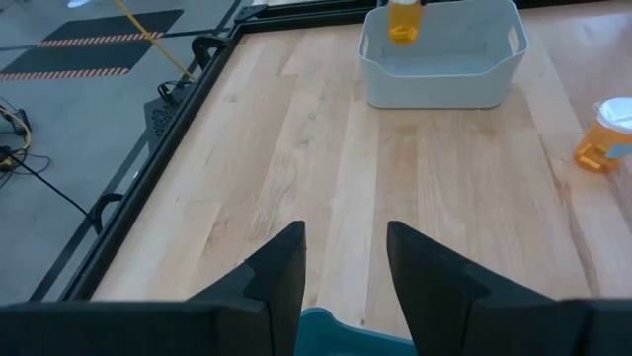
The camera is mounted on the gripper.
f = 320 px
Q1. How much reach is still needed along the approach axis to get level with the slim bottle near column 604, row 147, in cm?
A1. 20.9 cm

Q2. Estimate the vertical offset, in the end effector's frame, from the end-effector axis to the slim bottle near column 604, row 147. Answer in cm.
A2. 2.1 cm down

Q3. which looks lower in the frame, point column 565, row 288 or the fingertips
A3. Point column 565, row 288

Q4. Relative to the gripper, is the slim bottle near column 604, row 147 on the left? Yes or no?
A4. No

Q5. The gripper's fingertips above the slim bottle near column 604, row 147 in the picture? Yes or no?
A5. No

